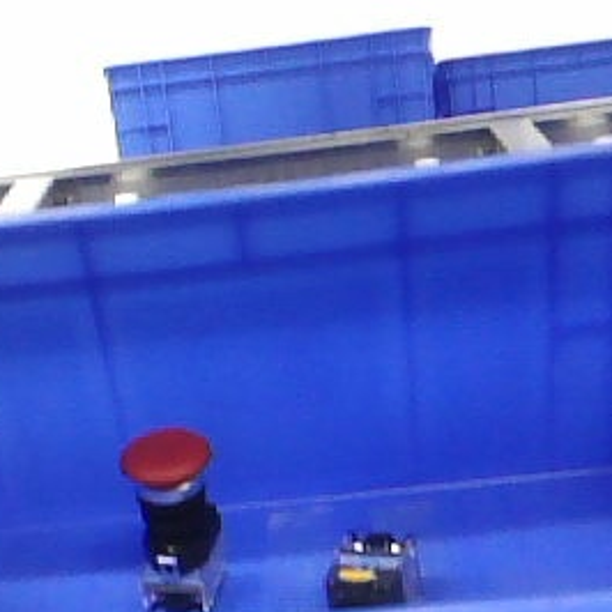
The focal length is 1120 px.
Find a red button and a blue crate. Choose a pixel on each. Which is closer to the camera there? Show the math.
Red button: pixel (171, 456), depth ≈ 45.1 cm
Blue crate: pixel (364, 81), depth ≈ 135.9 cm
Comparison: 45.1 < 135.9
Closer to the camera: red button
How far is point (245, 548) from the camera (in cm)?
51.3
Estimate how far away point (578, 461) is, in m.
0.530
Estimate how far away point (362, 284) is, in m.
0.490
